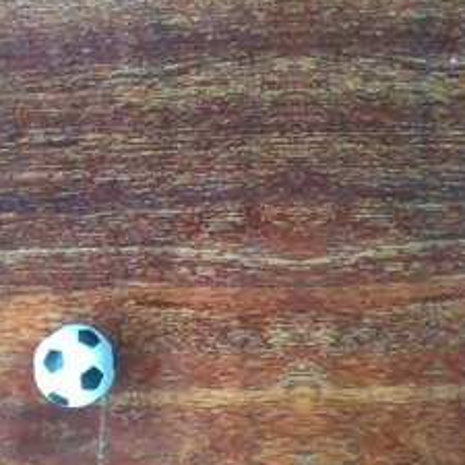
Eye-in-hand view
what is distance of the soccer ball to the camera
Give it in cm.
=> The camera depth at the soccer ball is 38.8 centimetres.
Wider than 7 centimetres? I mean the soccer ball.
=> No.
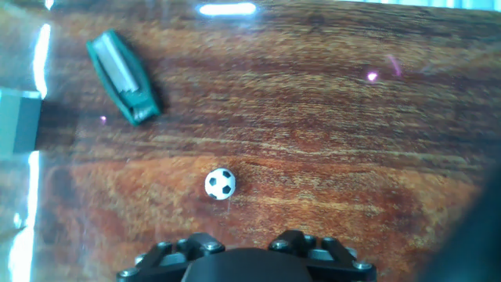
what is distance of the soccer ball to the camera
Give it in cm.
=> The camera depth at the soccer ball is 38.9 centimetres.
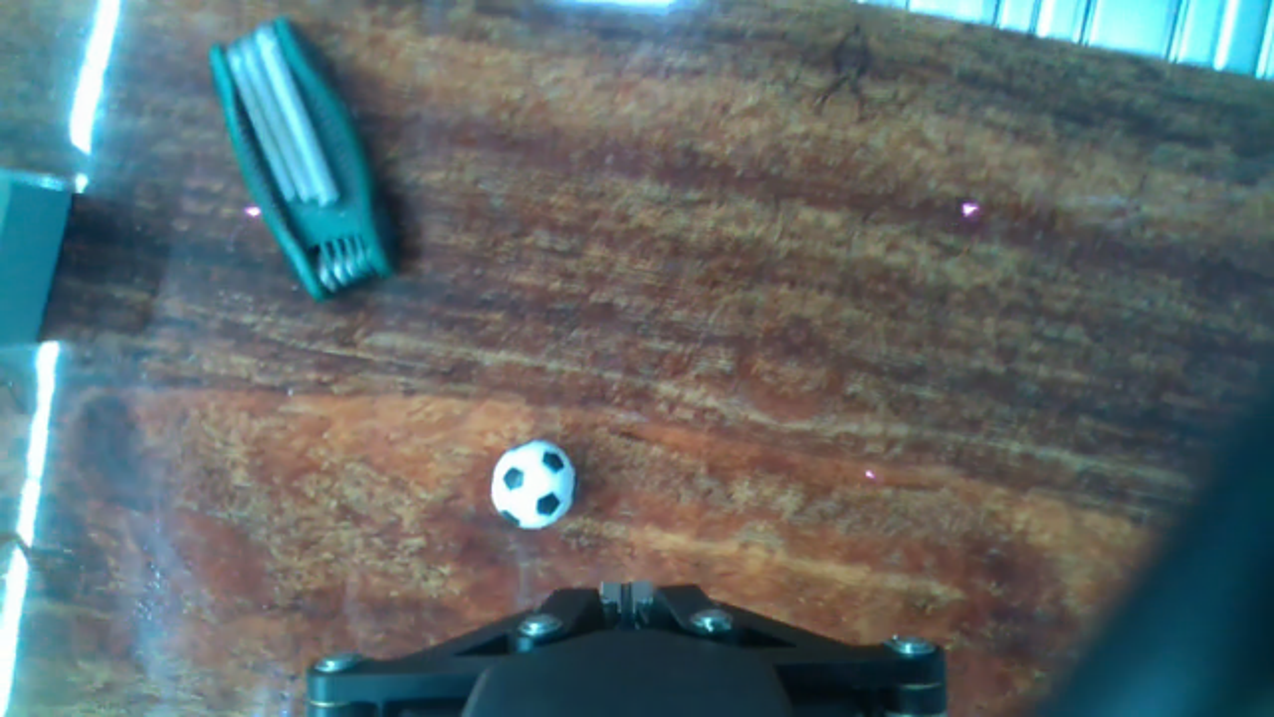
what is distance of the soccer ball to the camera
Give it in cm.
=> The camera depth at the soccer ball is 36.2 centimetres.
